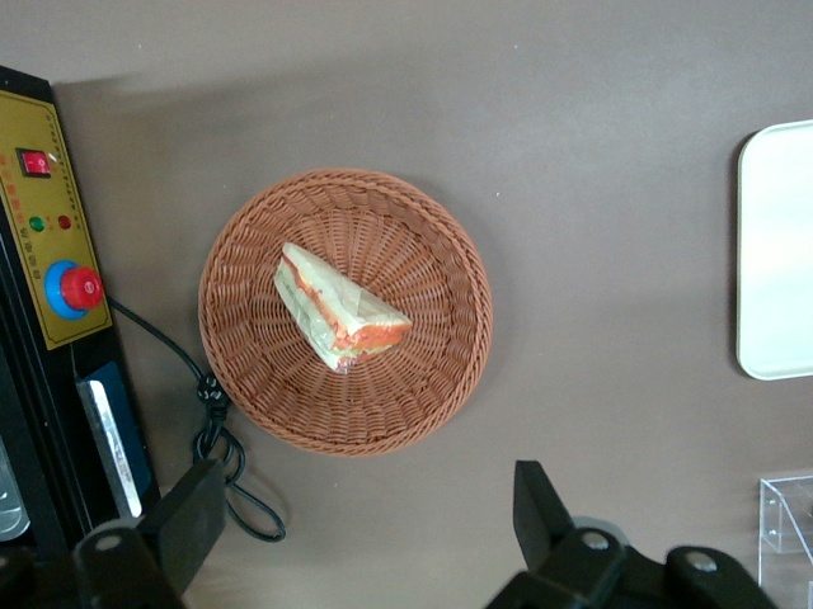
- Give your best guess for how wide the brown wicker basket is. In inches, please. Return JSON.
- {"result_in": 11}
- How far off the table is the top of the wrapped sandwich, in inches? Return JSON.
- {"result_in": 5}
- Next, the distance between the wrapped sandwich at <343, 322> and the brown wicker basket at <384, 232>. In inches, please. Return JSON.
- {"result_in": 5}
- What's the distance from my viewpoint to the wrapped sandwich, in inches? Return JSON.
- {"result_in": 16}
